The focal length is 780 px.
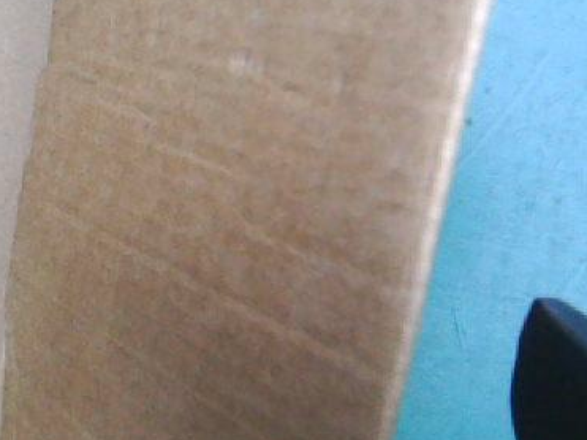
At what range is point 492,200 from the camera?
0.21 meters

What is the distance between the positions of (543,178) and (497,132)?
1.7 centimetres

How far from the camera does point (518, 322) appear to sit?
0.22 meters

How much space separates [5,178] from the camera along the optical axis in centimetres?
21.4

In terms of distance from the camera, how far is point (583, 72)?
0.672 feet

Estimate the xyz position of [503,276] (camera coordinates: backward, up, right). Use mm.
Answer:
(-218, -15, 56)

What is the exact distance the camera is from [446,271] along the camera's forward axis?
0.22m

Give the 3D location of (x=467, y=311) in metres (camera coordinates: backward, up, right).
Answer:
(-0.220, -0.024, 0.047)

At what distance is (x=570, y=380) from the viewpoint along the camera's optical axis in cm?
10.9

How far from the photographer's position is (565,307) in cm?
12.1

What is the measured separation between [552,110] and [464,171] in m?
0.03

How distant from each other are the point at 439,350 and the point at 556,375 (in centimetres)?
11.1

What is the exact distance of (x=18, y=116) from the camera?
211 millimetres

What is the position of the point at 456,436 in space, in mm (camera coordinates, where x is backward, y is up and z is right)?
(-228, -59, 45)

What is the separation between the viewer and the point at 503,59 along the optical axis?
20.5cm
